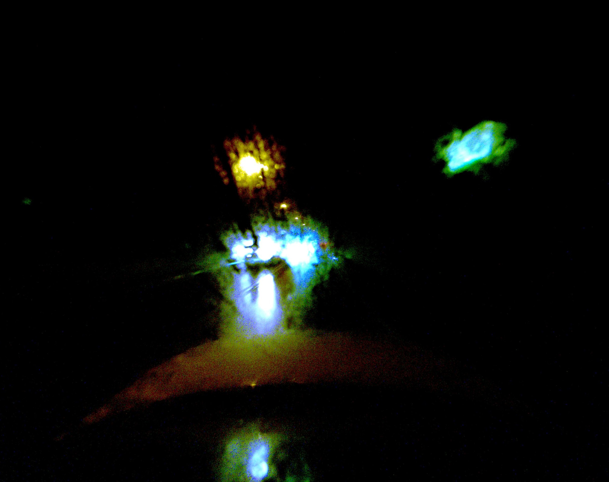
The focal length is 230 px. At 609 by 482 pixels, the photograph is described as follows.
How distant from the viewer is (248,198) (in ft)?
58.8

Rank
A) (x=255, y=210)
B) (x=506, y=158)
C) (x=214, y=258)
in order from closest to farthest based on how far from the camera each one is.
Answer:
(x=506, y=158), (x=214, y=258), (x=255, y=210)

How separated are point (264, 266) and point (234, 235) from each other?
7.10m

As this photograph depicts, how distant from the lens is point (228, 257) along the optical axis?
63.6 ft

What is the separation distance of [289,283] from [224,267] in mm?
7713

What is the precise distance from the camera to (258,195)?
56.3ft

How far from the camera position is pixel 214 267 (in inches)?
550

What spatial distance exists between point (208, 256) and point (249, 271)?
3155 millimetres

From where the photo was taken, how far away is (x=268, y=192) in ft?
50.1

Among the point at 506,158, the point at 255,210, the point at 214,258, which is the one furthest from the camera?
the point at 255,210

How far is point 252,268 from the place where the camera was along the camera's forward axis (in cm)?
1612

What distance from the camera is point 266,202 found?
1974cm

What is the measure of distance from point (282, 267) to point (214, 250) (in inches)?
234

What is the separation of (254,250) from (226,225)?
16.7 feet

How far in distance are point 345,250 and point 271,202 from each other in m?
9.17

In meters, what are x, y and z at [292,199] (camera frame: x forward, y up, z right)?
(18.77, 3.31, -0.95)

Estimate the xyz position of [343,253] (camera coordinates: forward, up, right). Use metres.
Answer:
(24.14, -1.31, 4.06)

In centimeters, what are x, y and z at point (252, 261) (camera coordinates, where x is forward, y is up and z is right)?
(1598, -135, -353)

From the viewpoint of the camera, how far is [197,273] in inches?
466

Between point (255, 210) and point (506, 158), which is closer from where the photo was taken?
point (506, 158)

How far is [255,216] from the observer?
88.0ft

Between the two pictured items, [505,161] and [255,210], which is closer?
[505,161]

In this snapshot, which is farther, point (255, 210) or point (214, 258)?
point (255, 210)
